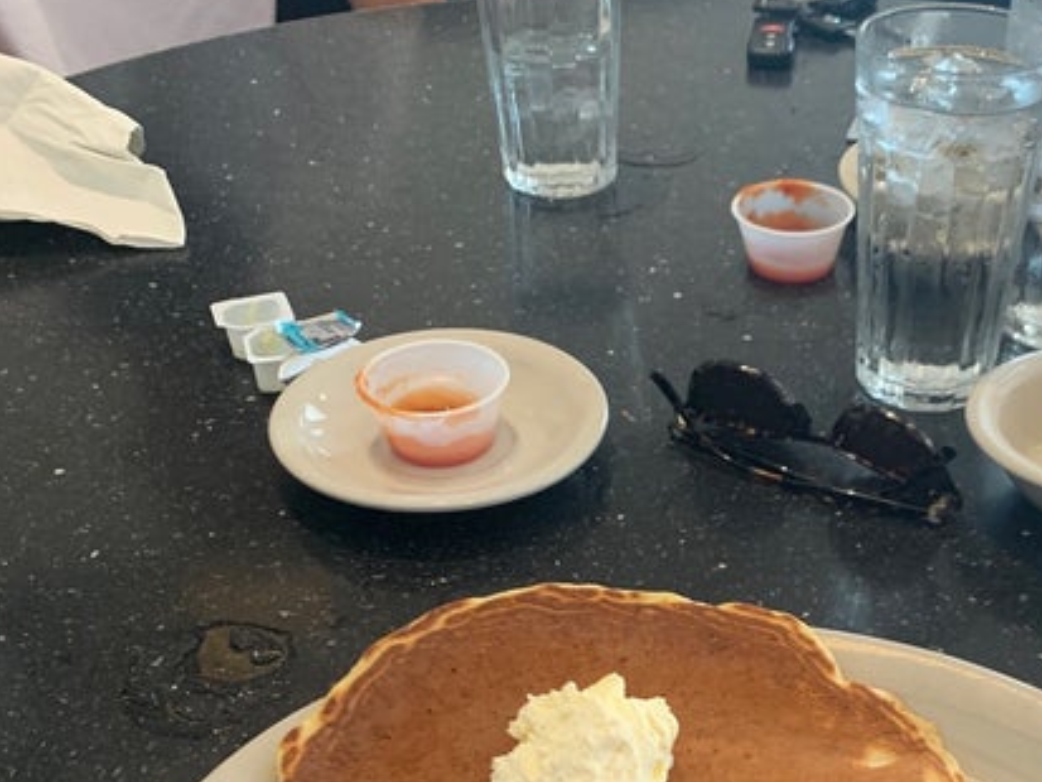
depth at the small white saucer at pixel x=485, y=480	86.2 centimeters
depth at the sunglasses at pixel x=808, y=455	89.7 centimeters
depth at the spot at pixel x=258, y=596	82.2 centimeters
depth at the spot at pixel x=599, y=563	84.1 centimeters
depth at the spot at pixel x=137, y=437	90.0 centimeters
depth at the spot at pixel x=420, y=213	107.4 centimeters
